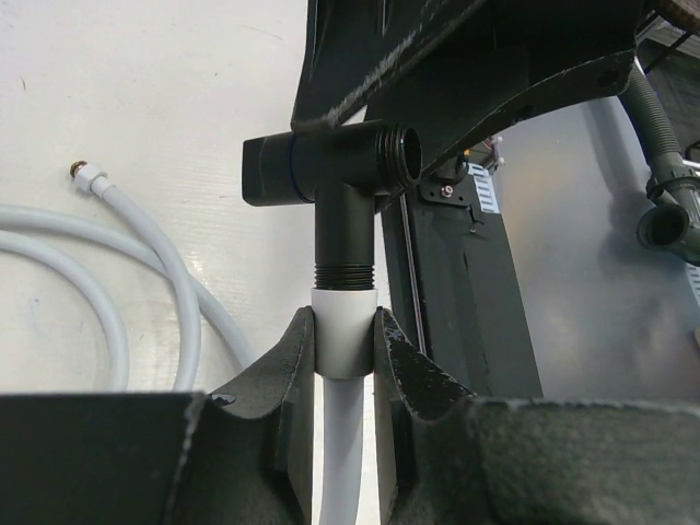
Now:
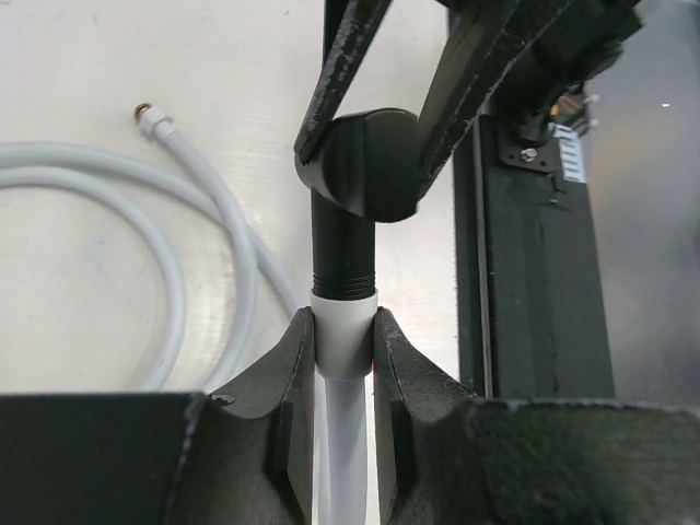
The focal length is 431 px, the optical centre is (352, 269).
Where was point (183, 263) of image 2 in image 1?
[123, 314]
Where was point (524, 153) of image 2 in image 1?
[443, 190]
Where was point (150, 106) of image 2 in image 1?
[85, 163]
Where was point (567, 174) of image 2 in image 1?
[483, 207]
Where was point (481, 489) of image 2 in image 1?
on the gripper
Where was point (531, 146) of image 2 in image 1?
[448, 183]
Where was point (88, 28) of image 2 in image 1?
[16, 93]
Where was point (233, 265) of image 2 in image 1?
[176, 312]
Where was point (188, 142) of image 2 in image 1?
[125, 197]
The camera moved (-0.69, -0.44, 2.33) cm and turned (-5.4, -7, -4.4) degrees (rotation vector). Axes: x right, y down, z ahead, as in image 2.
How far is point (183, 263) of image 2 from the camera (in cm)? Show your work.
Match in image 1: (123, 314)
Lens distortion: small
With the camera's turn undone = (123, 314) rotated by (5.4, 7, 4.4) degrees = (186, 257)
Shift in y = 257 - 263 = -6 px, too small to triangulate
Estimated depth ~ 33.4 cm
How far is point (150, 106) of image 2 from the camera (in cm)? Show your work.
Match in image 1: (85, 163)
Lens distortion: small
With the camera's turn undone = (85, 163) rotated by (5.4, 7, 4.4) degrees = (156, 109)
Shift in x = 156 - 150 = 6 px, too small to triangulate
Estimated depth ~ 35.6 cm
